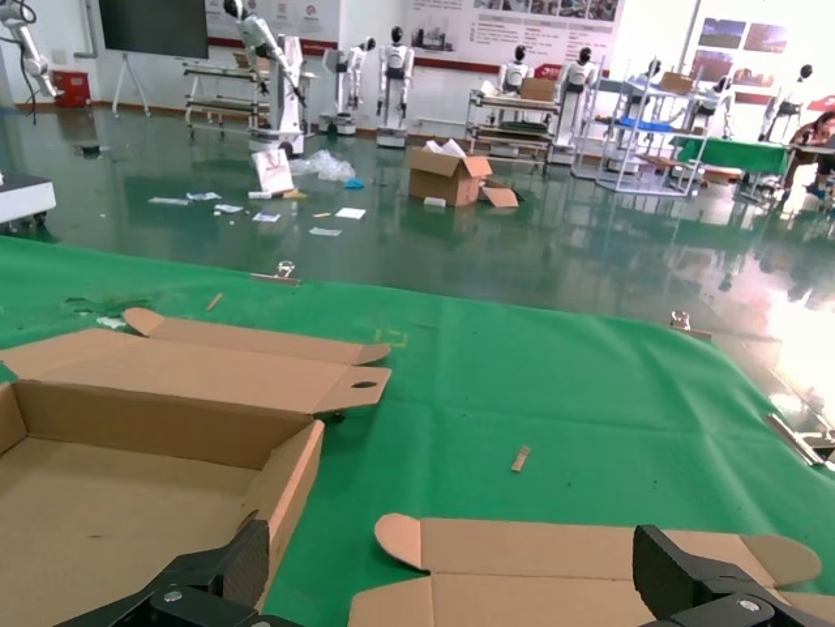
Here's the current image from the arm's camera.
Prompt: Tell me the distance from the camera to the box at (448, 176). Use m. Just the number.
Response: 4.02

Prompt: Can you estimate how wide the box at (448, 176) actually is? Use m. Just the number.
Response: 0.37

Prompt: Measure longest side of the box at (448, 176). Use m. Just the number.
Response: 0.57

